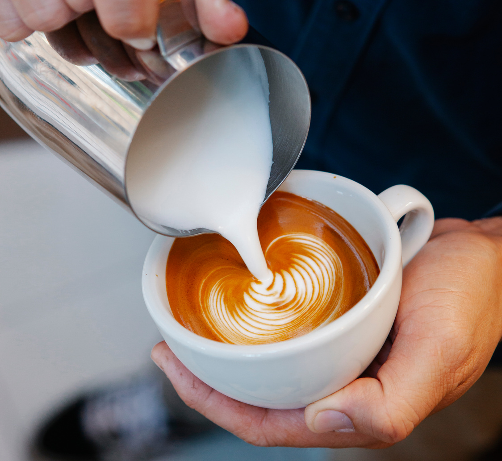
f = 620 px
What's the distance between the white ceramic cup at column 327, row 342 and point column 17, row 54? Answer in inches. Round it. 6 inches
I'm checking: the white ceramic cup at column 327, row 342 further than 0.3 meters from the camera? Nope
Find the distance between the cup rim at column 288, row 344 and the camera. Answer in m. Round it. 0.23 meters
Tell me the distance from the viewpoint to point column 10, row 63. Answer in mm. 239 millimeters
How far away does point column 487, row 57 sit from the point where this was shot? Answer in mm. 328 millimeters
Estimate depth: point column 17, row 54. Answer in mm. 236 millimeters
